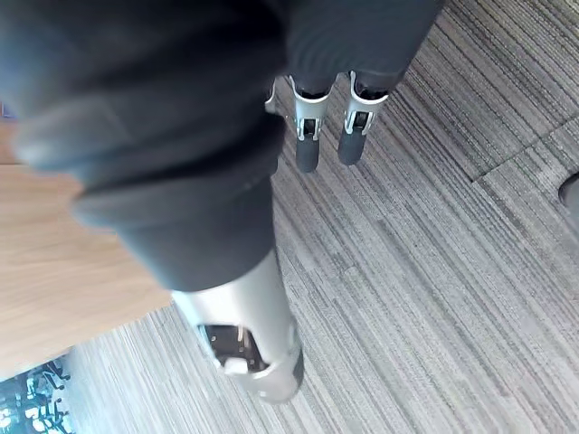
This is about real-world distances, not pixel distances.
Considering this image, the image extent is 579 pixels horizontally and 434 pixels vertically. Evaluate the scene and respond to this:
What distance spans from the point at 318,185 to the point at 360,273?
250mm

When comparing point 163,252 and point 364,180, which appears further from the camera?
point 364,180

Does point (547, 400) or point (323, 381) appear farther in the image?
point (323, 381)

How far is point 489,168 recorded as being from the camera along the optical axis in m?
0.489

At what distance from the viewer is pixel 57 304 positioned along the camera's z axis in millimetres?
599

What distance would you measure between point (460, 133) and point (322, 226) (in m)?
0.364

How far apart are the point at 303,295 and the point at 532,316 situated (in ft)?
1.692

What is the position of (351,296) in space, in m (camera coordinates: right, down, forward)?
(0.185, 0.180, 0.721)

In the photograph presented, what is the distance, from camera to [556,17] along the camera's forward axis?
1.300ft

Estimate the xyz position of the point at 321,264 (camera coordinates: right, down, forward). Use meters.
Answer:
(0.112, 0.101, 0.761)

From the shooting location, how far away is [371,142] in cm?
61.4

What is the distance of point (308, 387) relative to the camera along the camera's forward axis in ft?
2.903

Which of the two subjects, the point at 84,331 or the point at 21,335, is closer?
the point at 21,335

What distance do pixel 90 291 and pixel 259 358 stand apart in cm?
74.7

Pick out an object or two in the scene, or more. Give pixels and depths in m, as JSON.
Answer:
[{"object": "pale wood panel", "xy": [54, 272], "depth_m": 0.617}]

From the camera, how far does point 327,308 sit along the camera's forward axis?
777 mm

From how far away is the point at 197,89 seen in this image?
1.65 inches

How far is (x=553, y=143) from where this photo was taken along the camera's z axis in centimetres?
42.9
